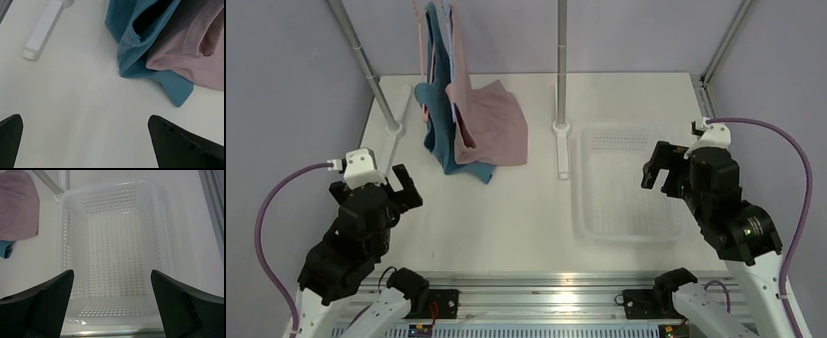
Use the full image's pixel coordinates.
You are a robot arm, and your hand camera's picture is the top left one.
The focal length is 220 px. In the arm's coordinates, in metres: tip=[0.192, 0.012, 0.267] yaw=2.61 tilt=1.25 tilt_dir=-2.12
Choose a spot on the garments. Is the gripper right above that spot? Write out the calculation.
Garments: at (173, 81)
Spot straight below the gripper: (78, 158)
Gap right in the image ~ 0.187 m
Gap up in the image ~ 0.151 m
Image right, in the arm's axes = (cos(yaw), sin(yaw)) = (cos(2.61), sin(2.61)) = (-0.862, 0.507)
Image up, in the arm's axes = (-sin(yaw), cos(yaw)) = (-0.507, -0.862)
Move = gap right * image right + gap up * image up = 0.187 * (-0.862, 0.507) + 0.151 * (-0.507, -0.862) = (-0.238, -0.035) m
Goal = tip + move = (0.192, 0.012) + (-0.238, -0.035) = (-0.046, -0.023) m
Length of the move = sqrt((-0.238)**2 + (-0.035)**2) = 0.241 m
Lined up (within 0.02 m)? 0.241 >= 0.02, so no
